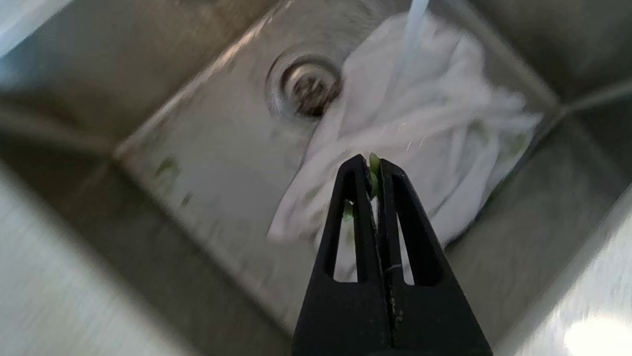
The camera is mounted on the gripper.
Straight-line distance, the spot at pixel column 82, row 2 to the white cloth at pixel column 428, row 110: 390mm.
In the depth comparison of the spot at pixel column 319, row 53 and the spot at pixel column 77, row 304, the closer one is the spot at pixel column 77, row 304.
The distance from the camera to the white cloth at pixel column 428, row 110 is 499mm.
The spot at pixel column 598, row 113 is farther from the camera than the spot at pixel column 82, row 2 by 203mm.
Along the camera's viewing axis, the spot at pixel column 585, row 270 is 272mm out.
